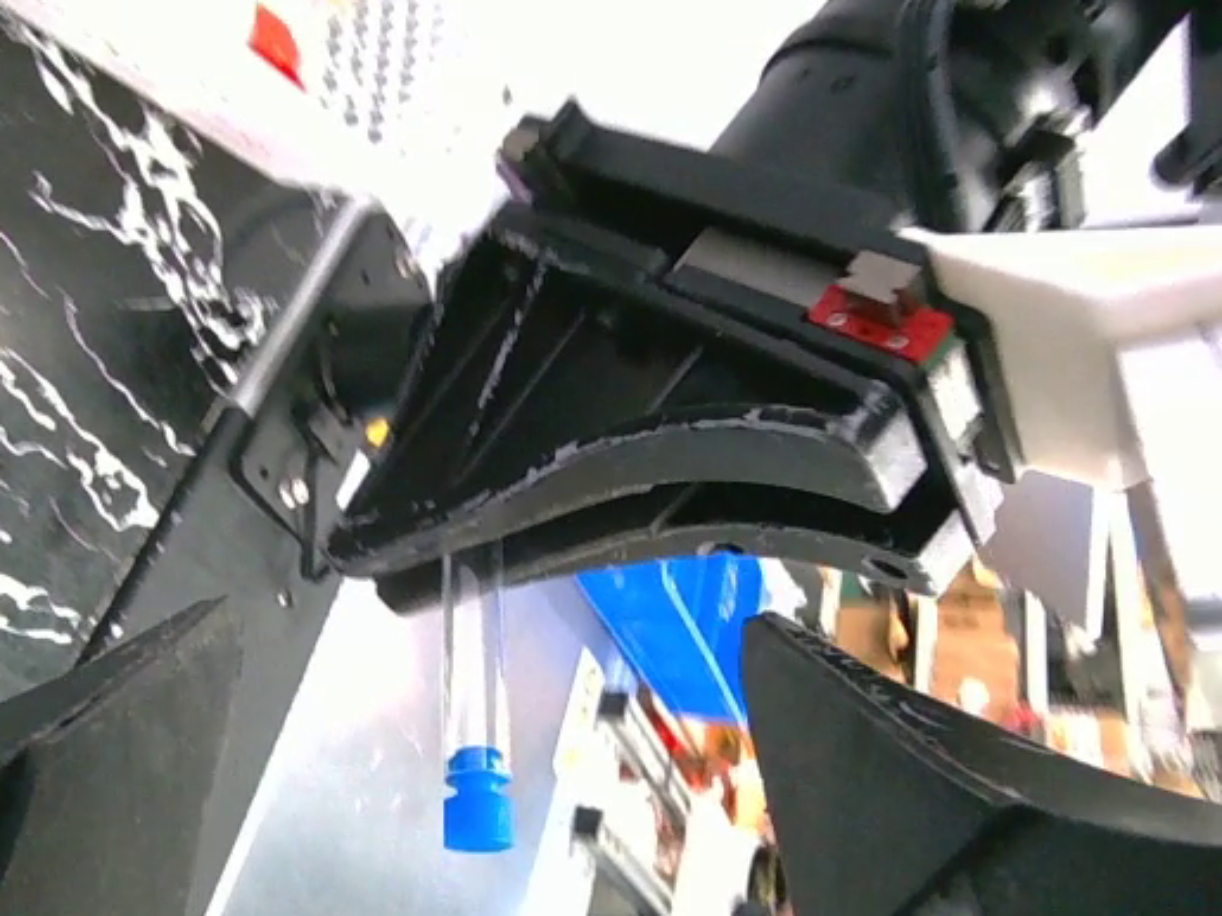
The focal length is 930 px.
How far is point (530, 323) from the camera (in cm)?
18.0
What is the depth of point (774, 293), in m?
0.14
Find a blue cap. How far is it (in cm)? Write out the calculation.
Position in the image: (478, 812)
Edges: (479, 748), (479, 853)
Apparent span = 853 − 748 = 105 px
Actual span ≈ 1.8 cm
Depth = focal length × actual span / apparent span = 930 × 1.8 / 105 = 15.9 cm
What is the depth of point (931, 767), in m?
0.08
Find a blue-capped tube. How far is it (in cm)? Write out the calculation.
Position in the image: (478, 717)
Edges: (444, 699), (506, 698)
Apparent span = √((506 − 444)² + (699 − 698)²) = 62 px
Actual span ≈ 1.2 cm
Depth = focal length × actual span / apparent span = 930 × 1.2 / 62 = 18.0 cm
